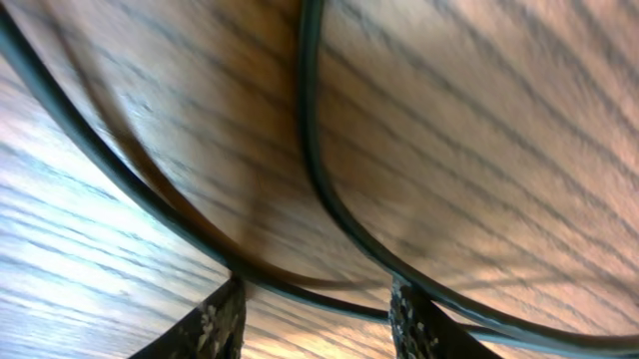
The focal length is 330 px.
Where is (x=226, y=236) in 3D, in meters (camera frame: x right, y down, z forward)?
(-0.025, 0.015, 0.086)

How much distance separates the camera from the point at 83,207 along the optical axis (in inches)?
2.91

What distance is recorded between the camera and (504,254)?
0.109 meters

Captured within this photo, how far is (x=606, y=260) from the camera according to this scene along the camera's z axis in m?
0.121

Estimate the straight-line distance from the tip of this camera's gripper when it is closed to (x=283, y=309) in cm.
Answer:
1.8

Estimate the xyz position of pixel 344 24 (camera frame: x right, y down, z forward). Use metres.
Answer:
(0.005, -0.030, 0.062)

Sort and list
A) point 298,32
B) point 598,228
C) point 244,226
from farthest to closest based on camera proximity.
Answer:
point 598,228 > point 244,226 > point 298,32

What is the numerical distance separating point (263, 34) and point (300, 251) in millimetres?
58

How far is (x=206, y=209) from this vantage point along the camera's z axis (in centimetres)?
8.0

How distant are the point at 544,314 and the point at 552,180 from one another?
75 millimetres

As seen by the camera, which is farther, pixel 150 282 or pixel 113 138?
pixel 150 282

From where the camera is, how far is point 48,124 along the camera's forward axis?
63 mm

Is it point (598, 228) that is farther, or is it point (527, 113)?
point (598, 228)

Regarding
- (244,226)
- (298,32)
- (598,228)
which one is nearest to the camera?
(298,32)

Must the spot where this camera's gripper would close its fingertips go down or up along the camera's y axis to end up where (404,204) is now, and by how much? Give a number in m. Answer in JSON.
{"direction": "up", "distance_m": 0.027}

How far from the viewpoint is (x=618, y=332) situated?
0.155 m

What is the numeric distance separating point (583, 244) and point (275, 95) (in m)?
0.119

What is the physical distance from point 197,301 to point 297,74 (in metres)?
0.074

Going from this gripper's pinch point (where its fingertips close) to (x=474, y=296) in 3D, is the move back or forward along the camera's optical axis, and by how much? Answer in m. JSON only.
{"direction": "forward", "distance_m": 0.025}

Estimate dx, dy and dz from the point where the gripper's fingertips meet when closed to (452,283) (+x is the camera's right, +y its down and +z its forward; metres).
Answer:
(0.047, 0.003, 0.018)

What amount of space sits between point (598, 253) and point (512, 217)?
49 millimetres

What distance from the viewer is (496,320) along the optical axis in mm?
128

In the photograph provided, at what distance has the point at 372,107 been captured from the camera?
0.239 feet

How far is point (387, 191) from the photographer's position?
0.087 meters

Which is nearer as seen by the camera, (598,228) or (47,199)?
(47,199)

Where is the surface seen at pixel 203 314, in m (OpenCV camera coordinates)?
(-0.025, 0.029, 0.069)

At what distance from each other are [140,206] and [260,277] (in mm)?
38
